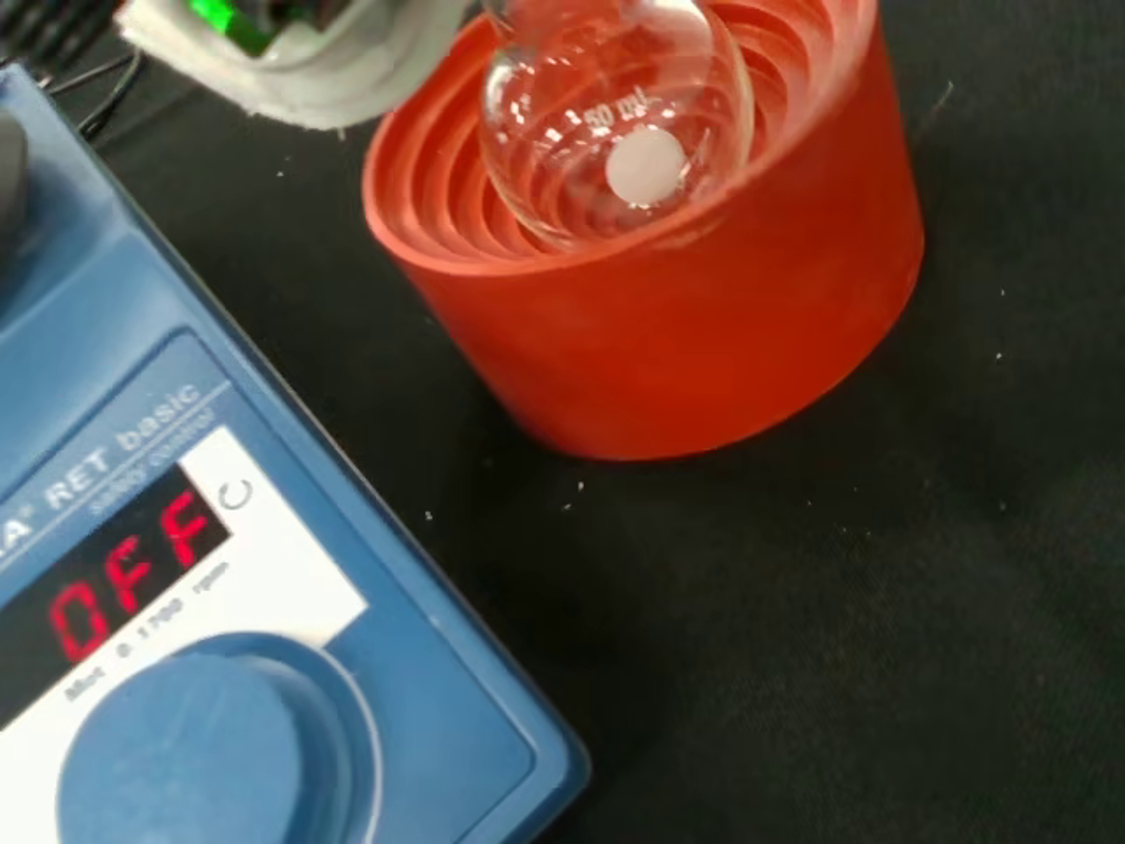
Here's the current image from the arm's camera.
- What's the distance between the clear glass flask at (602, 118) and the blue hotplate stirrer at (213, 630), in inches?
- 3.9 inches
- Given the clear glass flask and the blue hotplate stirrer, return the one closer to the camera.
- the blue hotplate stirrer
